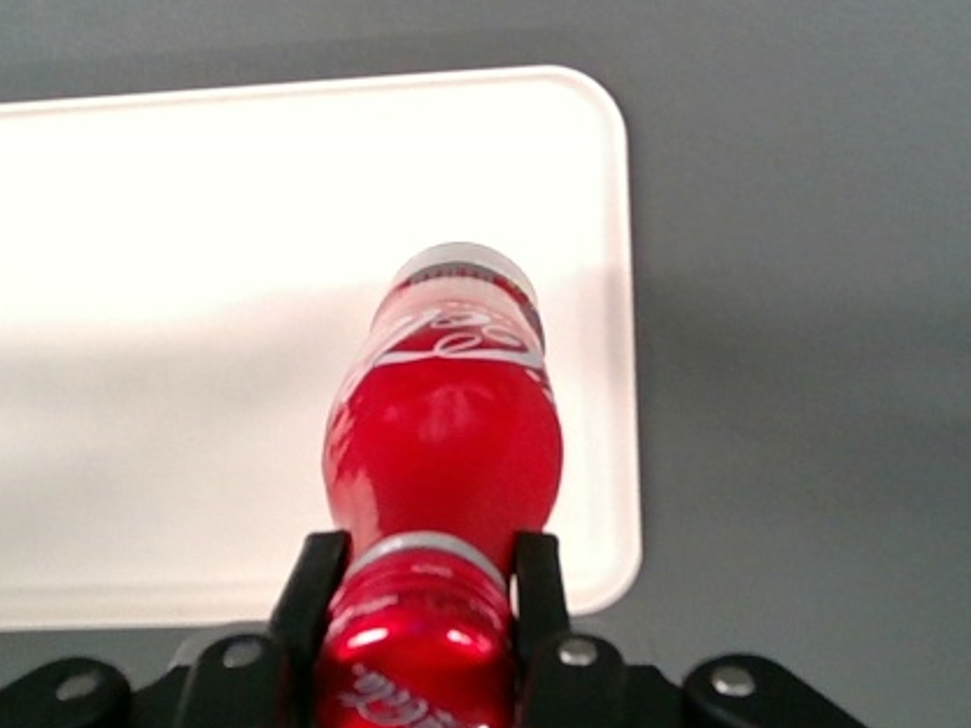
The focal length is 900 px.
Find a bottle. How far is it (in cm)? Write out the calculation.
Pixel: (445, 440)
Opposite edges: (335, 515), (546, 519)
Size in pixels = √((546 - 335)² + (519 - 515)²) = 211 px
Real size ≈ 3.8 cm
Distance = focal length × real size / size in pixels = 900 × 3.8 / 211 = 16.2 cm
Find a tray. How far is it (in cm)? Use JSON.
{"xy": [119, 347], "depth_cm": 44.0}
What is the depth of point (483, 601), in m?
0.12
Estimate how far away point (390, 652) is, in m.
0.12
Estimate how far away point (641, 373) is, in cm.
43.6
